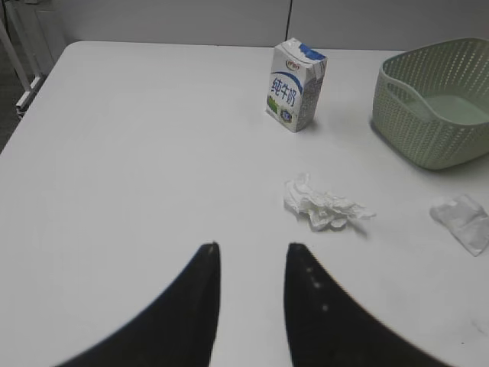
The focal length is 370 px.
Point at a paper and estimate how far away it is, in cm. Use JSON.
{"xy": [326, 209], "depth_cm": 39.4}
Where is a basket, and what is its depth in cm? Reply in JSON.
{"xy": [432, 91], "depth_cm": 58.8}
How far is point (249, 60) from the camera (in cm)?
64.6
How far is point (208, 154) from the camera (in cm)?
47.7
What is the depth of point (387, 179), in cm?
46.2
